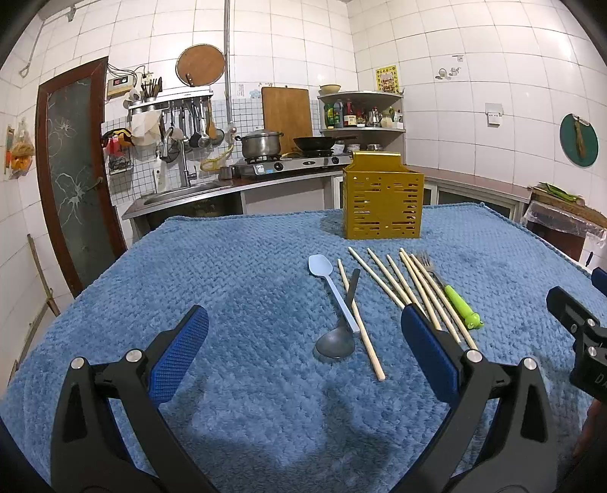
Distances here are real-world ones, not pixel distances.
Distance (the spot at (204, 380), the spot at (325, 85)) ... 215 cm.
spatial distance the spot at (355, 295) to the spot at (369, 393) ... 14 cm.
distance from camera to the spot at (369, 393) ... 16 cm.
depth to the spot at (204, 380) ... 17 cm.
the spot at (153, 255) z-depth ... 41 cm.
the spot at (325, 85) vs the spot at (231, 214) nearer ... The spot at (231, 214).
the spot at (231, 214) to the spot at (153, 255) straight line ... 84 cm.
